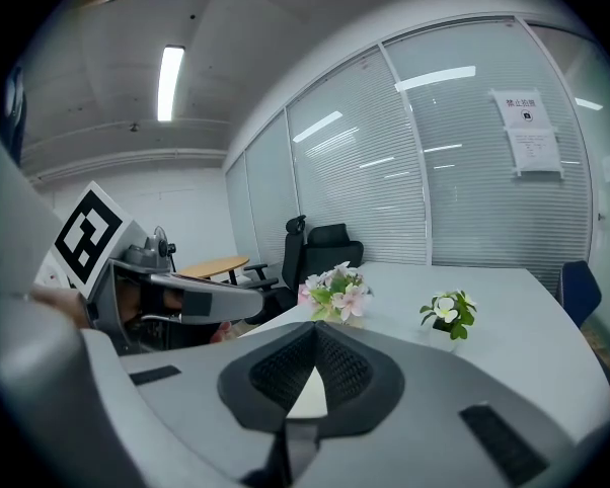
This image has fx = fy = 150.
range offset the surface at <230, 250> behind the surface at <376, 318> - 285 cm
